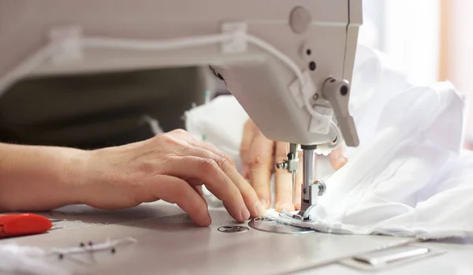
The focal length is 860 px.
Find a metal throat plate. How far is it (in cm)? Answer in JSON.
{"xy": [277, 227], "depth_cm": 68.0}
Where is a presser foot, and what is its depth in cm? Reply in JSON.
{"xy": [308, 204], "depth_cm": 68.3}
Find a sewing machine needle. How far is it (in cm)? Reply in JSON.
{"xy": [293, 184], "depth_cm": 71.7}
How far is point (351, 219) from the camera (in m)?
0.666
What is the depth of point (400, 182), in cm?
69.7
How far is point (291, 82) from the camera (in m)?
0.634
